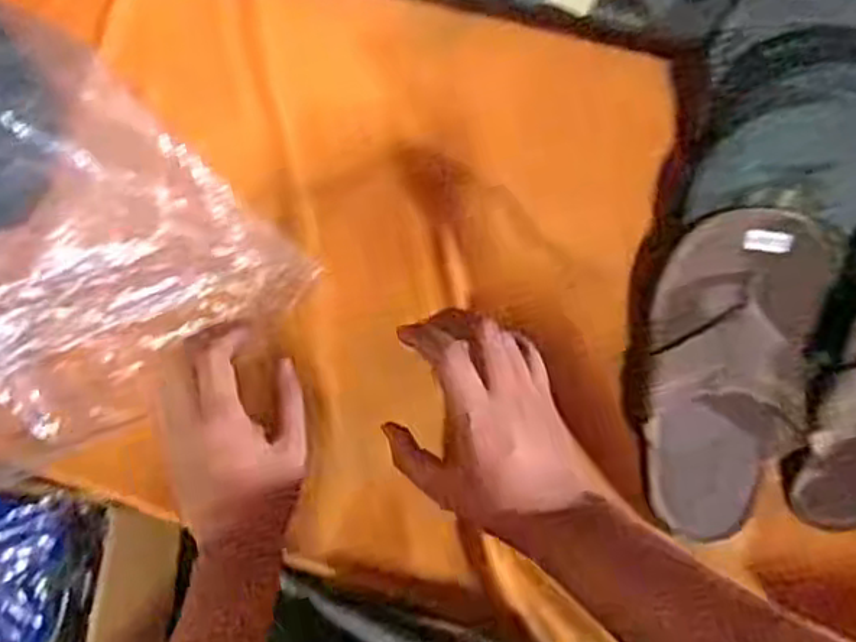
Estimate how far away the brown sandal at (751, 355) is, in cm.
65.7
